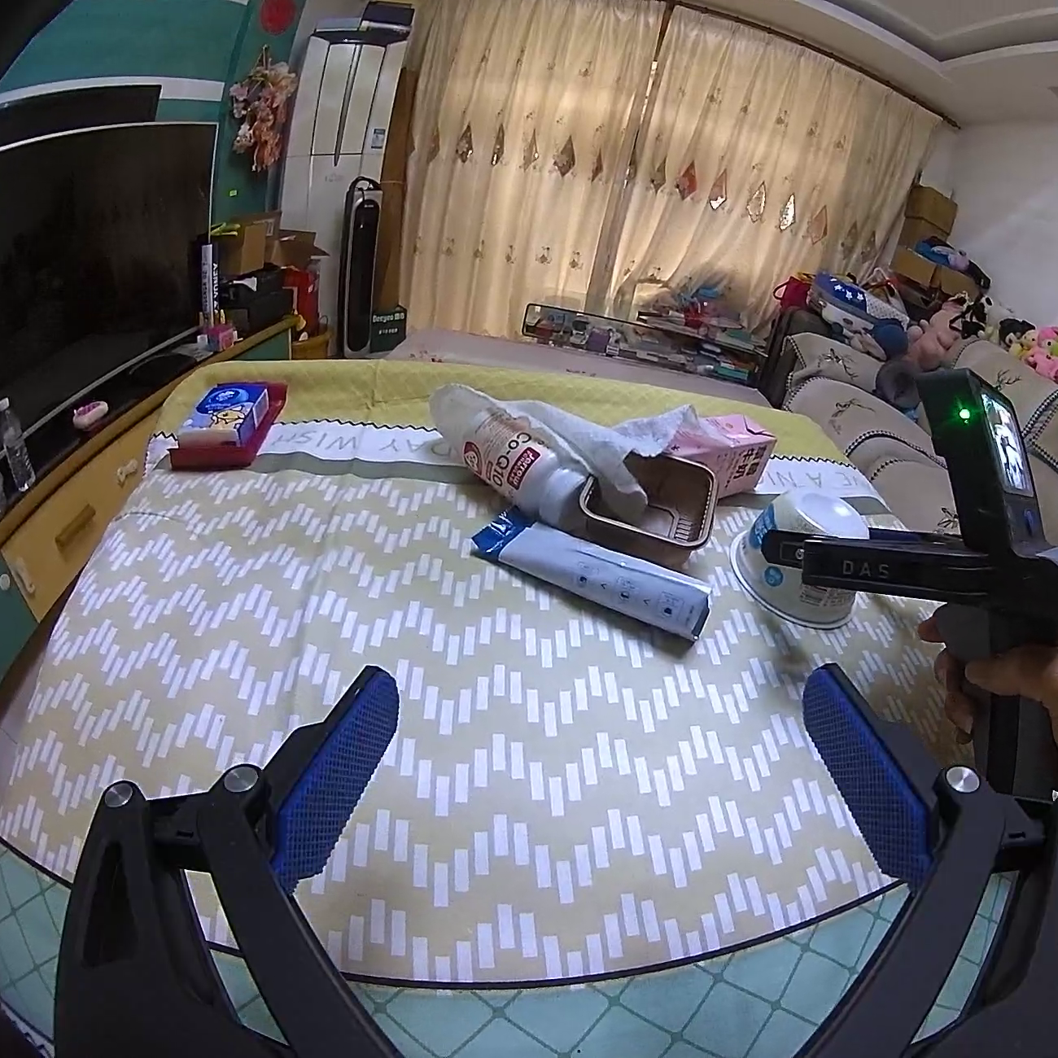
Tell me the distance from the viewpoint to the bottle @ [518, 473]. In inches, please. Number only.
11.4
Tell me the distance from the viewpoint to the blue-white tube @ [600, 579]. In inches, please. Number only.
9.9
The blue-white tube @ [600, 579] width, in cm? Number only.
2.8
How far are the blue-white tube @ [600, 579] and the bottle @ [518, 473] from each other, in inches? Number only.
3.3
